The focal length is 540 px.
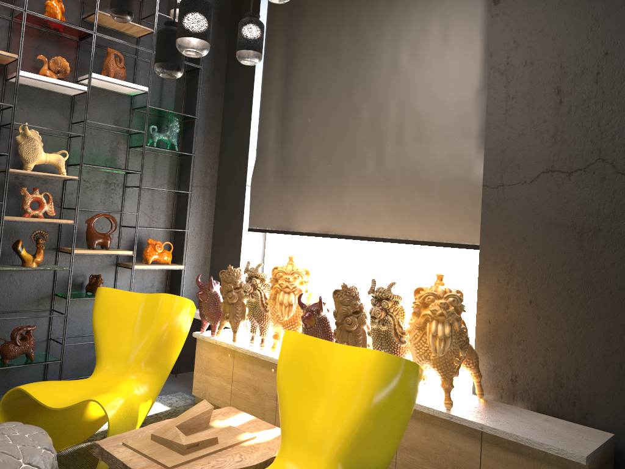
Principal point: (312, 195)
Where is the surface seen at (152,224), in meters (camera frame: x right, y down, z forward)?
(-1.42, 0.26, 4.80)

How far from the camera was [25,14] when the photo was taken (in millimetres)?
3778

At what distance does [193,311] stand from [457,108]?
215cm

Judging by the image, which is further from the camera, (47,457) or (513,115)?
(513,115)

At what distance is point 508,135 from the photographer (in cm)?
294

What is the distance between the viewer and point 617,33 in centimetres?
261

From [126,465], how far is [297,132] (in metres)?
2.73

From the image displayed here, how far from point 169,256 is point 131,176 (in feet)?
2.51

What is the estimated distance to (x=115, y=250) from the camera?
4401 mm

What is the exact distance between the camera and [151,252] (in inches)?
180

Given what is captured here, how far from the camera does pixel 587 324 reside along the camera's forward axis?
2575mm

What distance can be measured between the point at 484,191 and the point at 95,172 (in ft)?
10.1

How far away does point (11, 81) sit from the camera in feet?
13.0

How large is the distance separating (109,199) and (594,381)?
3707 mm

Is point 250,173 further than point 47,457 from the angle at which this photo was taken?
Yes

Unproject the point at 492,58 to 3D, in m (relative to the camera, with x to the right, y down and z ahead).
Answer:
(1.01, -0.77, 3.04)

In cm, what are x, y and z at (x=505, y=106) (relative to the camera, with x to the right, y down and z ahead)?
(106, -49, 297)

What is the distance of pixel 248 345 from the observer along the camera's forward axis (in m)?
3.72

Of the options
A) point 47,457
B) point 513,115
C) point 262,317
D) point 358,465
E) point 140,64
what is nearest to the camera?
point 358,465

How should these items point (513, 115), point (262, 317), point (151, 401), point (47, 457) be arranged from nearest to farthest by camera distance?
point (47, 457) < point (513, 115) < point (151, 401) < point (262, 317)

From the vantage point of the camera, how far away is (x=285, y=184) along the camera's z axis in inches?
173

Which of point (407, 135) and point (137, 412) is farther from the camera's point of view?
point (407, 135)

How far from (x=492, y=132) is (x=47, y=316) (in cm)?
328
